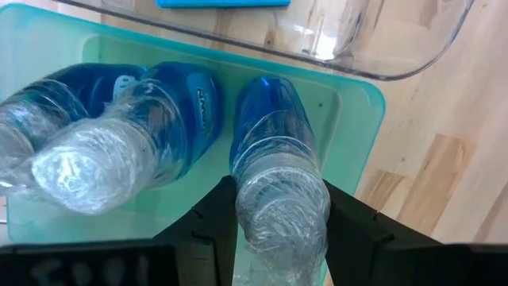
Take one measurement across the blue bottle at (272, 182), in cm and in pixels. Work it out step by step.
True size ~ 2.9 cm
Edge pixels: (236, 188), (320, 176)
Apparent size = sqrt((320 - 236)**2 + (188 - 176)**2) = 85 px
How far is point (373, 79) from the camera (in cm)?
23.6
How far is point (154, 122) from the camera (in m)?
0.12
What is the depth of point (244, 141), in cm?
11.8
